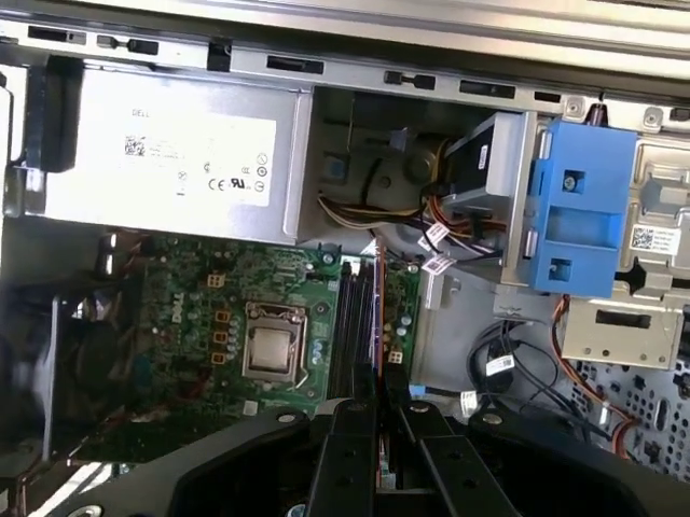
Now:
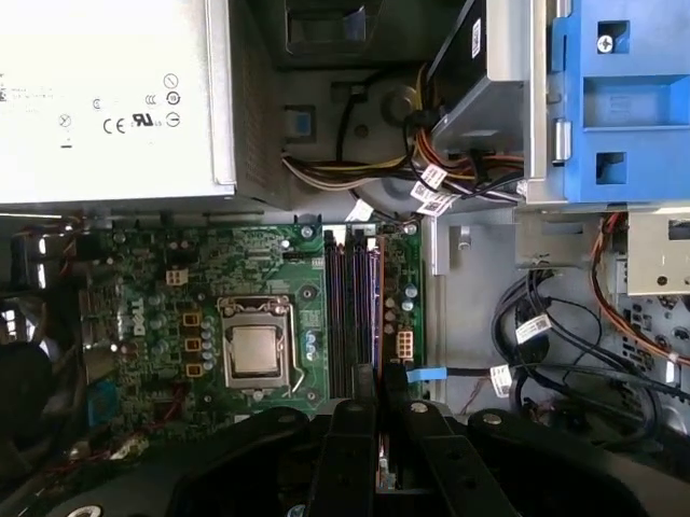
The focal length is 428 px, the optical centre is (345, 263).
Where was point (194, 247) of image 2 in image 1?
[233, 257]
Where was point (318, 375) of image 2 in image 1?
[319, 377]
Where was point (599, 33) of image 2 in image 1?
[565, 176]
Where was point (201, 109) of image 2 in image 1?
[280, 182]
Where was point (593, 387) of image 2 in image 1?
[544, 419]
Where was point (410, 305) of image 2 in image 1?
[403, 331]
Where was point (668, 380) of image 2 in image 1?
[601, 422]
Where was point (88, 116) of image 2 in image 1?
[199, 175]
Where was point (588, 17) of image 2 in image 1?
[558, 166]
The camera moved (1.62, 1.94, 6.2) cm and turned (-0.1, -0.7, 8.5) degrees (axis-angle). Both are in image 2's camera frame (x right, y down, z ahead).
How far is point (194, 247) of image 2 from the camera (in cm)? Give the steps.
Match in image 1: (233, 257)
Lens distortion: small
Without the rotation = (233, 257) rotated by (0.1, 0.7, -8.5) degrees = (239, 272)
Disparity in x = 239 - 194 = 45 px
Pixels from centre = 239 - 345 = -106 px
Depth = (focal length * move right - pixels from centre * move ahead) / disparity = (428 * 1.62 - (-106) * 6.2) / 45 = (693.36 - (-657.2)) / 45 = 1350.56 / 45 = 30.0 cm
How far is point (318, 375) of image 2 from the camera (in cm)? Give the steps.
Match in image 1: (319, 377)
Lens distortion: small
Without the rotation = (319, 377) rotated by (0.1, 0.7, -8.5) degrees = (341, 378)
Disparity in x = 341 - 318 = 23 px
Pixels from centre = 341 - 345 = -4 px
Depth = (focal length * move right - pixels from centre * move ahead) / disparity = (428 * 1.62 - (-4) * 6.2) / 23 = (693.36 - (-24.8)) / 23 = 718.16 / 23 = 31.2 cm
